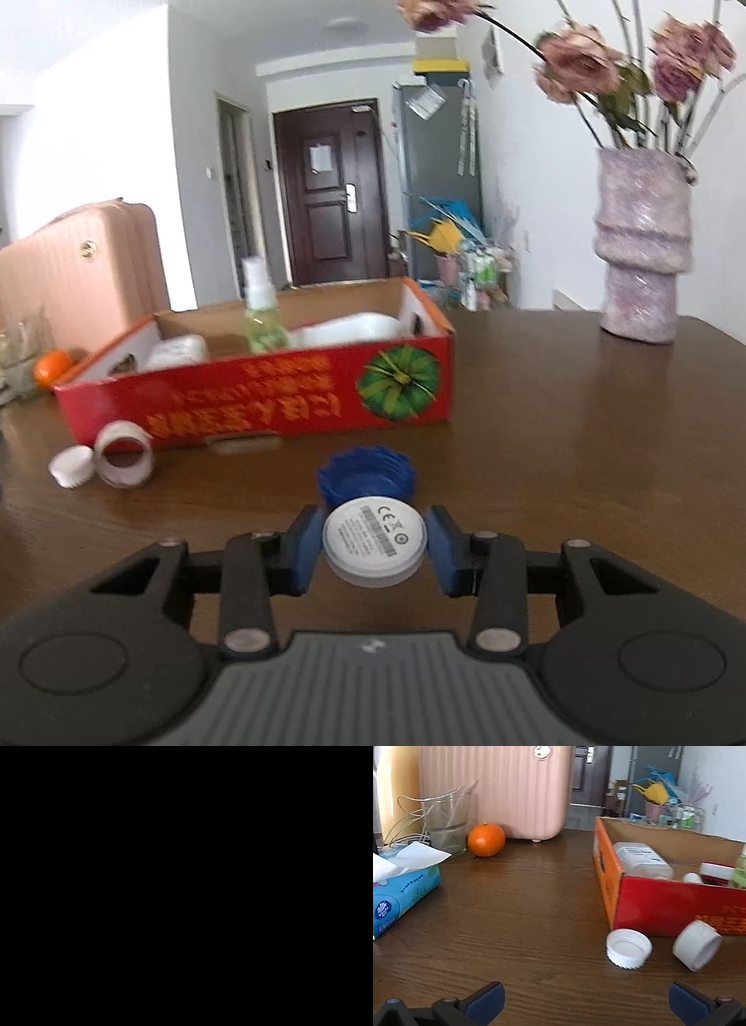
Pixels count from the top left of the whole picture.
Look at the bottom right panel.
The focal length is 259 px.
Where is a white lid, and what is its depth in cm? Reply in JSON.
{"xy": [628, 948], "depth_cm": 24.0}
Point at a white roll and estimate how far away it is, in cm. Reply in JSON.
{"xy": [697, 943], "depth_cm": 22.0}
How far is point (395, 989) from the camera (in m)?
0.180
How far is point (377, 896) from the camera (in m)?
0.213
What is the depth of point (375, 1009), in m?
0.158
